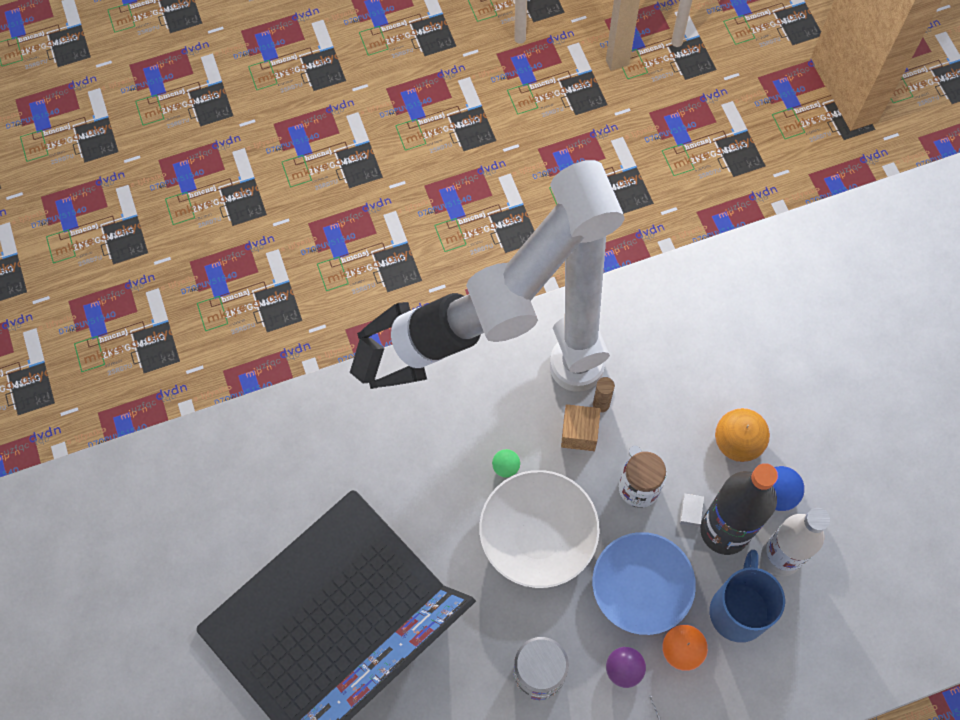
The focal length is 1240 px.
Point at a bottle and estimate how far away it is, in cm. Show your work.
Pixel: (795, 542)
Opposite edges: (781, 525), (812, 555)
Apparent size = √((812 - 781)² + (555 - 525)²) = 43 px
Physical size ≈ 5.7 cm
Distance from the camera = focal length × physical size / apparent size = 1240 × 5.7 / 43 = 164.4 cm
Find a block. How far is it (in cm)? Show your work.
Pixel: (366, 360)
Opposite edges: (360, 381), (373, 339)
Apparent size = √((373 - 360)² + (381 - 339)²) = 44 px
Physical size ≈ 5.9 cm
Distance from the camera = focal length × physical size / apparent size = 1240 × 5.9 / 44 = 166.3 cm
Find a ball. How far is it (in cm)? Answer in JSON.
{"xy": [506, 463], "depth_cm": 185.9}
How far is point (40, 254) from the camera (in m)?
2.831
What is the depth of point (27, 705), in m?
1.783
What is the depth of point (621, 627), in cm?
177.1
